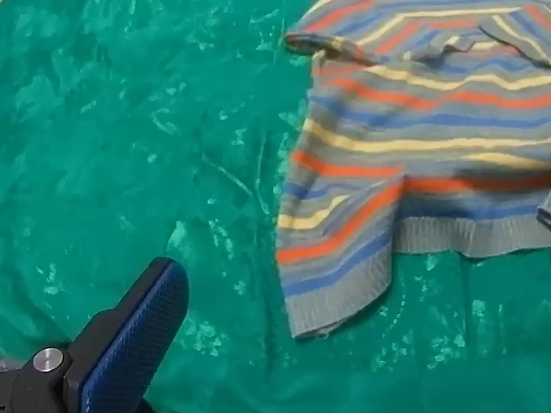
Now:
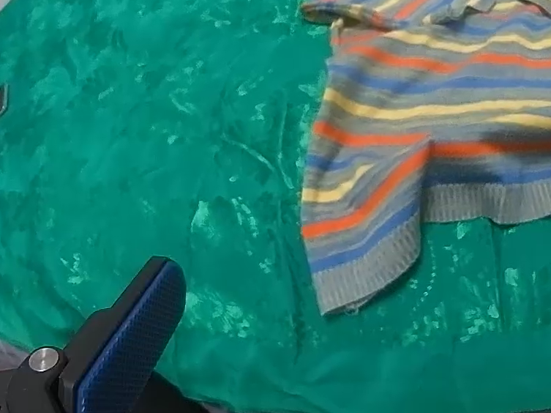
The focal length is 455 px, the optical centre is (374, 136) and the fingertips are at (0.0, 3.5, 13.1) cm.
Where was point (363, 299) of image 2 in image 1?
[333, 324]
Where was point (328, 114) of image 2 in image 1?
[306, 143]
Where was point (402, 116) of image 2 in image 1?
[378, 149]
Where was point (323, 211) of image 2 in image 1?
[297, 237]
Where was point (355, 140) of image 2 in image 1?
[332, 170]
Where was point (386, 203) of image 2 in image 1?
[360, 232]
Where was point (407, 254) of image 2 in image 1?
[378, 282]
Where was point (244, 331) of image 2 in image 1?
[216, 349]
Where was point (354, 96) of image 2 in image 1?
[333, 127]
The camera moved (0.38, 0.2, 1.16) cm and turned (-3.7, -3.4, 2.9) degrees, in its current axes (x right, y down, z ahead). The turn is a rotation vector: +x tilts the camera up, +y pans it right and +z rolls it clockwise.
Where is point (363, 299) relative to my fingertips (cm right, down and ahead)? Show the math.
In image 1: (333, 324)
Lens distortion: too large to triangulate
Estimated depth ≈ 29.6 cm
Right of the camera ≈ -0.8 cm
Down from the camera ≈ 11.2 cm
From the fingertips = (right, down, depth) - fingertips = (-0.8, 11.2, 29.6) - (0.0, 3.5, 13.1) = (-0.8, 7.7, 16.5) cm
Between the fingers? no
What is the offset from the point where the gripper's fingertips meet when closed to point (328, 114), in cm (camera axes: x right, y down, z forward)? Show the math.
In image 1: (306, 143)
Lens distortion: small
Corrected for the turn = (306, 143) rotated by (3.7, 3.4, -2.9) degrees = (333, 116)
Shift in x = 333 - 328 = 5 px, too small to triangulate
Estimated depth ≈ 37.3 cm
Right of the camera = (x - centre x) · depth / focal length = (328 - 374) · 37.3 / 455 = -3.8 cm
Down from the camera = (y - centre y) · depth / focal length = (114 - 136) · 37.3 / 455 = -1.8 cm
From the fingertips = (right, down, depth) - fingertips = (-3.8, -1.8, 37.3) - (0.0, 3.5, 13.1) = (-3.8, -5.3, 24.2) cm
Between the fingers? no
